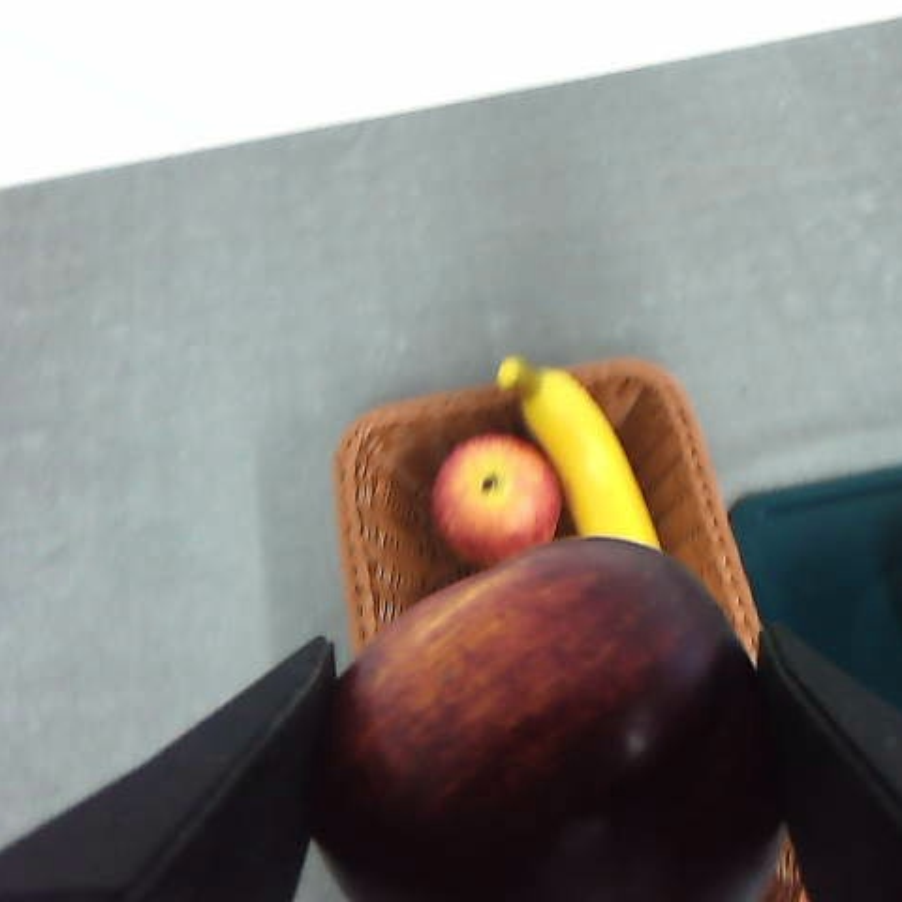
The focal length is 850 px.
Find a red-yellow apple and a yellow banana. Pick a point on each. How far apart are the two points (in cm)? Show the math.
Red-yellow apple: at (495, 497), depth: about 42.6 cm
Yellow banana: at (575, 433), depth: about 44.2 cm
Difference in the image plane: about 5.2 cm
Depth difference = 44.2 - 42.6 = 1.6 cm
Distance = sqrt(difference in the image plane^2 + depth difference^2) = sqrt(5.2^2 + 1.6^2) = 5.4 cm
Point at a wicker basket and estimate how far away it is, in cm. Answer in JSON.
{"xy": [391, 451], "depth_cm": 47.4}
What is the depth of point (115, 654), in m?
0.483
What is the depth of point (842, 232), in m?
0.585
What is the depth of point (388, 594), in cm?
44.7
